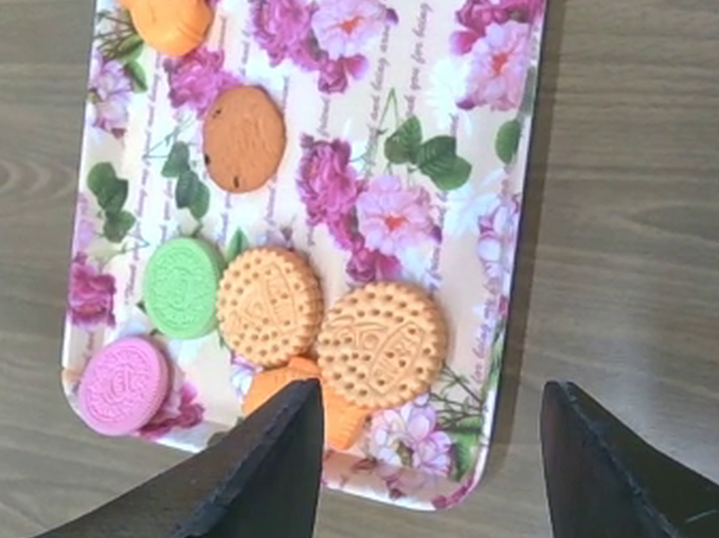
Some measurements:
In a vertically flipped version of this photo, is the pink cookie on the left or right?
left

If the camera pans left, will the pink cookie drift toward the middle of the frame?
yes

